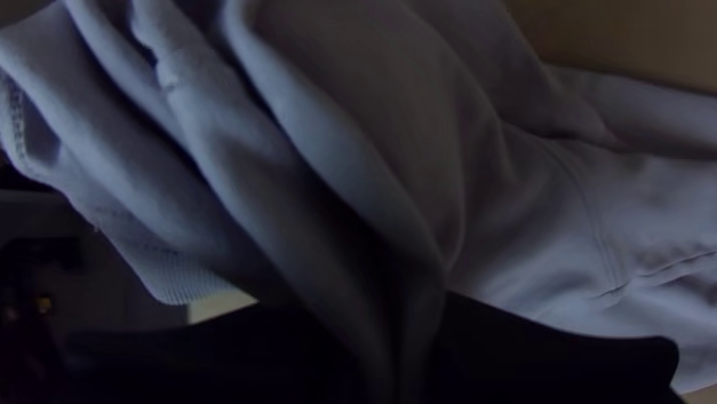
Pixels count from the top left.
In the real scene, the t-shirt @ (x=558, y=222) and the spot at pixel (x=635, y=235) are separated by 47 millimeters, point to point.
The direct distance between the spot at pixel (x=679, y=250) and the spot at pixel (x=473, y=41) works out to 154 millimeters.
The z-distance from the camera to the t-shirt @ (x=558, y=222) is 162 millimeters.
